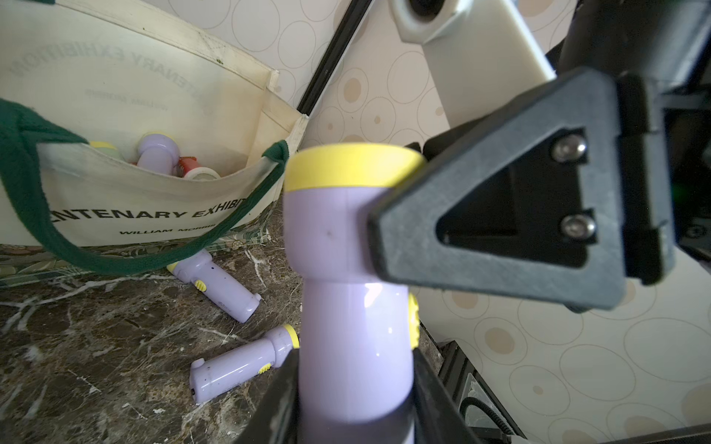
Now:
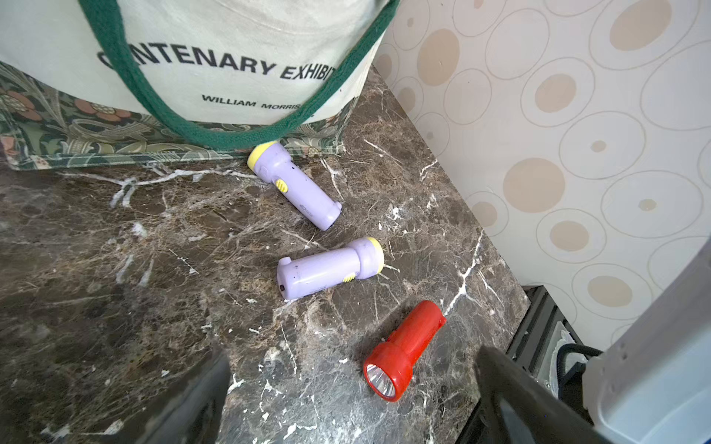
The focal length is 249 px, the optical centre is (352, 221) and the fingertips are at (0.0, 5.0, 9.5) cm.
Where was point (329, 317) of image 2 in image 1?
[243, 413]
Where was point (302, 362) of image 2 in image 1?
out of view
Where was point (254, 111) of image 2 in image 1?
[171, 234]
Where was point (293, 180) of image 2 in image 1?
[212, 279]
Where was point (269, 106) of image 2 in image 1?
[185, 230]
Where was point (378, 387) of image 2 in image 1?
out of view
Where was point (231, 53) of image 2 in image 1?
[146, 211]
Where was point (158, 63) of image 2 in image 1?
[78, 219]
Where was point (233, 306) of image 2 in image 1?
[137, 421]
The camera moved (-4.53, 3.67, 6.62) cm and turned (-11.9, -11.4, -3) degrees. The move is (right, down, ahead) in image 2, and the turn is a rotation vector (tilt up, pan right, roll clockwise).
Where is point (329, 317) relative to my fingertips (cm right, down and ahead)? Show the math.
Match in image 1: (243, 413)
Lens distortion: small
With the camera's turn undone = (243, 413) rotated by (11.9, 11.4, 3) degrees = (300, 329)
Parallax in x = 300 - 329 = -29 px
Pixels from centre = 300 - 352 = -52 px
Depth = (focal length * move right - pixels from centre * move ahead) / parallax = (249 * (-4.53) - (-52) * 6.62) / (-29) = (-1127.97 - (-344.24)) / (-29) = -783.73 / (-29) = 27.0 cm
Right of the camera ≈ -2.5 cm
Down from the camera ≈ 9.7 cm
Offset = (right, down, depth) - fingertips = (-2.5, 9.7, 27.0) - (0.0, 5.0, 9.5) = (-2.5, 4.7, 17.5) cm
Would closing now pinch that exact spot? no
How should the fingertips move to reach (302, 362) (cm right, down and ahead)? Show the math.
Match in image 1: out of view, so can't triangulate
Estimated depth ≈ 24.6 cm
Right of the camera ≈ -4.9 cm
Down from the camera ≈ 13.0 cm
Offset = (right, down, depth) - fingertips = (-4.9, 13.0, 24.6) - (0.0, 5.0, 9.5) = (-4.9, 8.0, 15.1) cm
Would closing now pinch that exact spot? no
